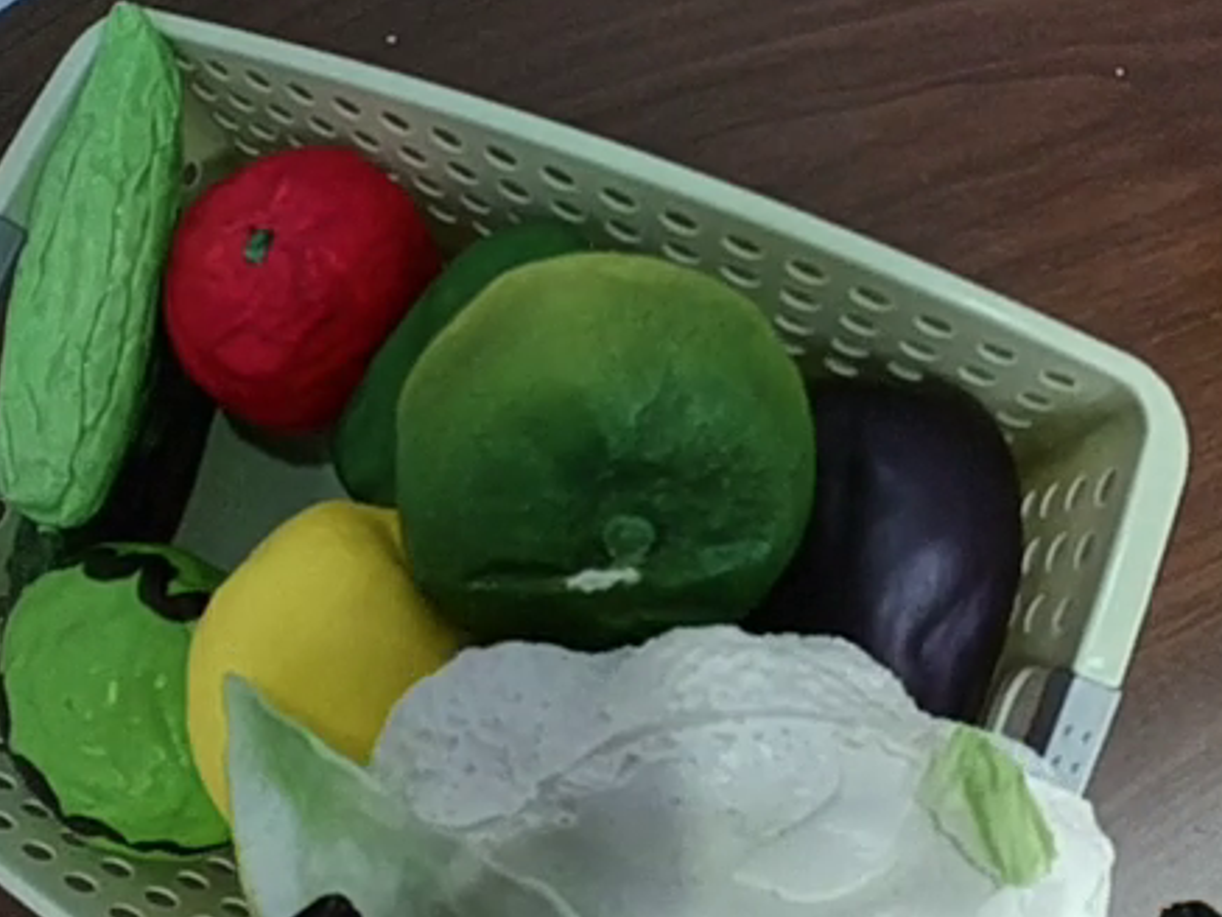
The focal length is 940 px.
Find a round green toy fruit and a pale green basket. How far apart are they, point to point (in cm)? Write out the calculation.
Round green toy fruit: at (605, 426), depth ≈ 13.8 cm
Pale green basket: at (1097, 431), depth ≈ 20.2 cm
Offset across the image ≈ 10.0 cm
Depth offset = 20.2 - 13.8 = 6.4 cm
Distance = √(offset across the image² + depth offset²) = √(10.0² + 6.4²) = 11.9 cm
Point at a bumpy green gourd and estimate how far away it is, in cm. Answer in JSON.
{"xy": [76, 342], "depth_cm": 18.2}
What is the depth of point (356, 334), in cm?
20.4
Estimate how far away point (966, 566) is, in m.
0.189
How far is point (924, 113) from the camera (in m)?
0.279
